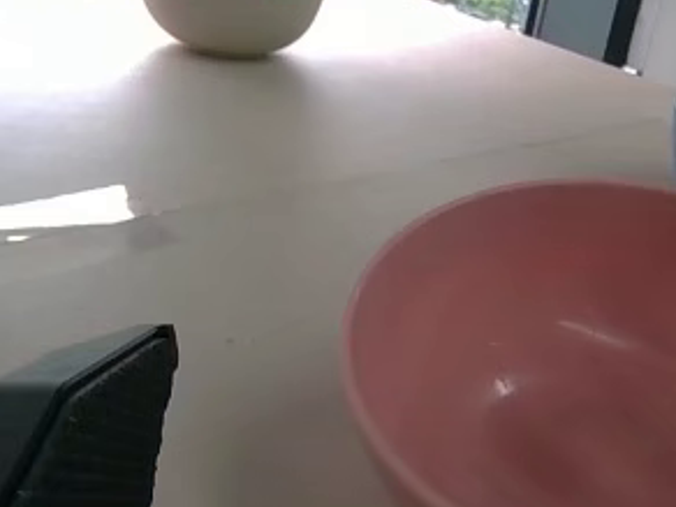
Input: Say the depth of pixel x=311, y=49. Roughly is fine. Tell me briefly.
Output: 66 cm, roughly.
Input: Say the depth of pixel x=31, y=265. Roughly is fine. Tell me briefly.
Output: Estimated at 33 cm.
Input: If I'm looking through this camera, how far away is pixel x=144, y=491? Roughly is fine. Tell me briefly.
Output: 9 cm from the camera.
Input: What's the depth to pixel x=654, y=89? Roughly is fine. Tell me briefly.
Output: 79 cm or so.
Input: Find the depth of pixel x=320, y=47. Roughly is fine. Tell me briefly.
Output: Around 67 cm.
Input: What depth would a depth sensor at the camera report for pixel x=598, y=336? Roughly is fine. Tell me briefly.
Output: 28 cm from the camera.
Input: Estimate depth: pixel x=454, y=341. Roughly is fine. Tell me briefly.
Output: Its depth is about 26 cm.
